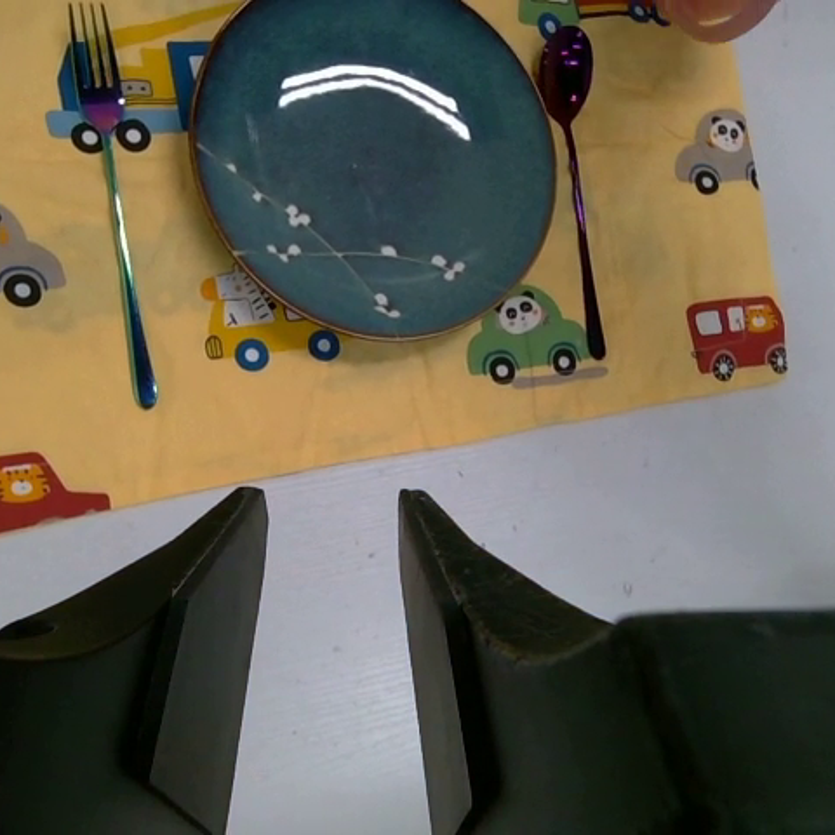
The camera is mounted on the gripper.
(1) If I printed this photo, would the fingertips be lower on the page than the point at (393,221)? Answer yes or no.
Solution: Yes
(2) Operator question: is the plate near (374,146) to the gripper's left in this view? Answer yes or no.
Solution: No
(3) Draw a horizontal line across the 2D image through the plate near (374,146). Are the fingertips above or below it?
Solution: Below
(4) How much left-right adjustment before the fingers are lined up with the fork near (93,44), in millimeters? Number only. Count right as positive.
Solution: -134
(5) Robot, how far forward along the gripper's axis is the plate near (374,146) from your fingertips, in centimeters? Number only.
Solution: 29.7
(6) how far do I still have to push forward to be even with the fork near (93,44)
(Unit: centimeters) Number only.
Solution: 30.7
